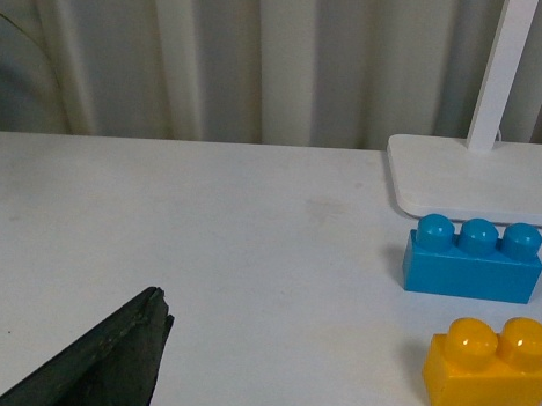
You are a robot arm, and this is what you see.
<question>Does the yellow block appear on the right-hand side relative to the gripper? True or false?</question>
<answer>true</answer>
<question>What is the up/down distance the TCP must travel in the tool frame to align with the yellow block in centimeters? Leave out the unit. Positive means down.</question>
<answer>13.1</answer>
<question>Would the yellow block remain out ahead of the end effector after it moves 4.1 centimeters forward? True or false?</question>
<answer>true</answer>
